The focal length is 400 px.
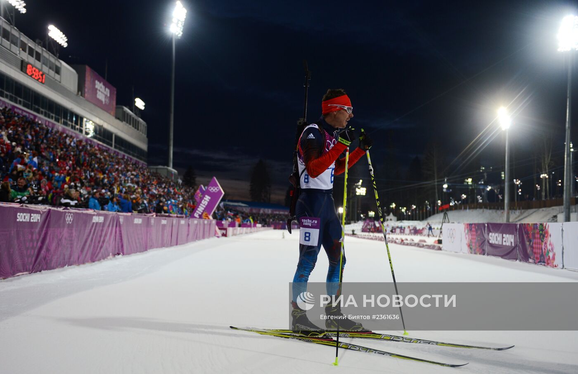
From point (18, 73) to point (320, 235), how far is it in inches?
1193

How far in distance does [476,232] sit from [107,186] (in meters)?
18.7

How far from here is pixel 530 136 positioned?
5828 cm

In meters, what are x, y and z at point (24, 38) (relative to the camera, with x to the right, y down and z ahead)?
(-19.01, -10.67, 28.62)

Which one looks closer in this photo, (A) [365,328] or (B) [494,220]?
(A) [365,328]

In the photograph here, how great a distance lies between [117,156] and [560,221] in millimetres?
38525

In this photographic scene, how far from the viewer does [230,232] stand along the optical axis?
34.4 meters

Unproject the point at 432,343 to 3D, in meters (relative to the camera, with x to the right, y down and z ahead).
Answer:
(1.26, 1.37, 3.51)

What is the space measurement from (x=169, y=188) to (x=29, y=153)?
67.5 ft

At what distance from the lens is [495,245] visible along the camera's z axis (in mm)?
16281

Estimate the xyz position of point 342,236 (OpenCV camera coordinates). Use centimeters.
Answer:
(51, 47, 381)

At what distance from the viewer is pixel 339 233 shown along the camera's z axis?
3.97 meters

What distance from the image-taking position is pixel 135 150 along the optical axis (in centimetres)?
5178

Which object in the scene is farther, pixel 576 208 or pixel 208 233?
pixel 576 208

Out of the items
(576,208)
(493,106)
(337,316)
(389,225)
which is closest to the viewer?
(337,316)

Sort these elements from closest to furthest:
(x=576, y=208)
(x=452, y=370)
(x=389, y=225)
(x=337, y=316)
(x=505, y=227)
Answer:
(x=452, y=370)
(x=337, y=316)
(x=505, y=227)
(x=576, y=208)
(x=389, y=225)

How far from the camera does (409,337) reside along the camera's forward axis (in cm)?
376

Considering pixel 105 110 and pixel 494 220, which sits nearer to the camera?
pixel 105 110

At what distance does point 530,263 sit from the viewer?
13461 mm

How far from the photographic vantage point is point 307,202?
3986 mm

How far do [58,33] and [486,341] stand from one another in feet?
150

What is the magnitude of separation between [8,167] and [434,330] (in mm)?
15590

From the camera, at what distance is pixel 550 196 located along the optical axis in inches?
2872
